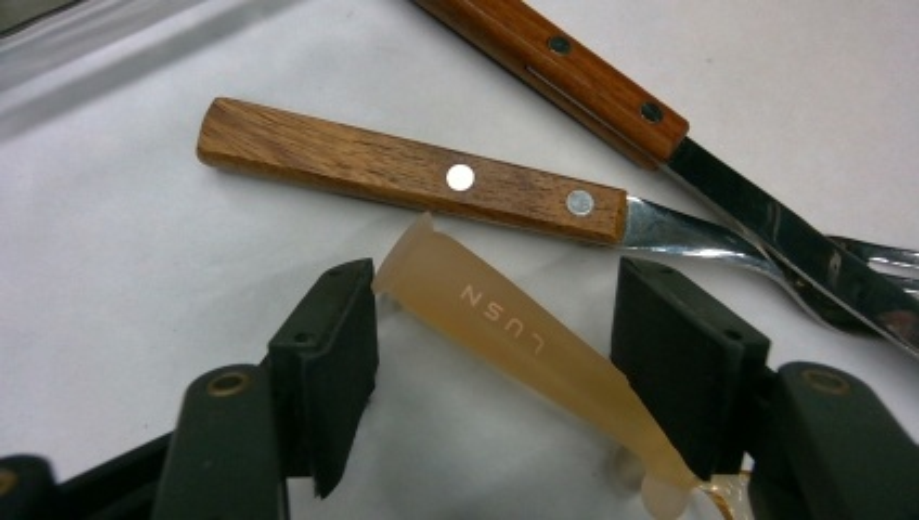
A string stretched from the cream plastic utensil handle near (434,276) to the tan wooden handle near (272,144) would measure 4.9 cm.
